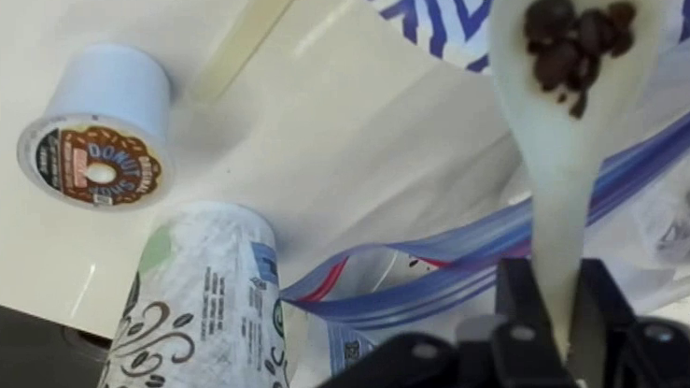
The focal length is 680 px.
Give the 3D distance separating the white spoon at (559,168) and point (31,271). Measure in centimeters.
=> 31.4 cm
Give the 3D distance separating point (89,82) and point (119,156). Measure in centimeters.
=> 2.8 cm
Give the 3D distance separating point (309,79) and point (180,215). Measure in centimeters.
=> 10.0 cm
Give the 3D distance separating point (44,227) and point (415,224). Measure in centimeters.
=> 18.3 cm
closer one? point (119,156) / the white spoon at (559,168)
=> The white spoon at (559,168)
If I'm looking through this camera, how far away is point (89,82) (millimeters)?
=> 253 mm
